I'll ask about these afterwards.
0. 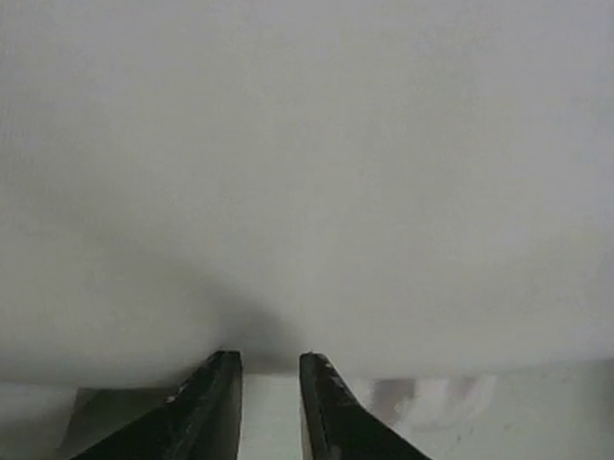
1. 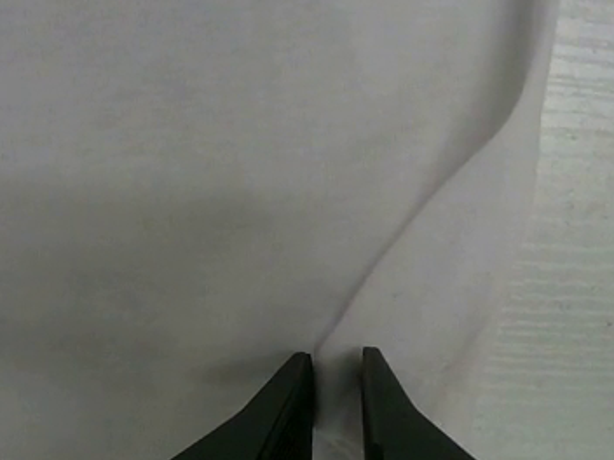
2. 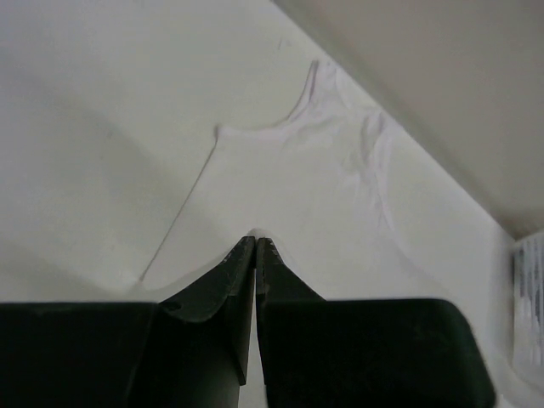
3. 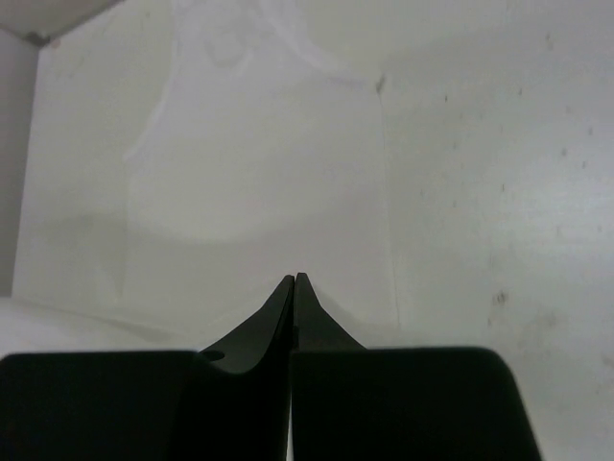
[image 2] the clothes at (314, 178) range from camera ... 17.7 inches
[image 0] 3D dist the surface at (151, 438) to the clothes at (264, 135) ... 3.1 inches
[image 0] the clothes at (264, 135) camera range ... 5.9 inches
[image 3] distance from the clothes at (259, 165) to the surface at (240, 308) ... 5.7 inches
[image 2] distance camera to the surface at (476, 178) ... 25.8 inches
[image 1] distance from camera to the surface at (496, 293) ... 6.0 inches
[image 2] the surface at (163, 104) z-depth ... 14.1 inches
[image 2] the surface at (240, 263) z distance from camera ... 4.3 inches
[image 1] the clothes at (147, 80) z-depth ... 5.8 inches
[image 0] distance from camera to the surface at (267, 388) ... 6.3 inches
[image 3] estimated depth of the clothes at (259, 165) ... 15.1 inches
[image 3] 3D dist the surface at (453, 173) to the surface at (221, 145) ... 9.7 inches
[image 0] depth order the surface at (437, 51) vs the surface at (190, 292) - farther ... The surface at (437, 51)
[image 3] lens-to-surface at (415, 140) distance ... 12.0 inches
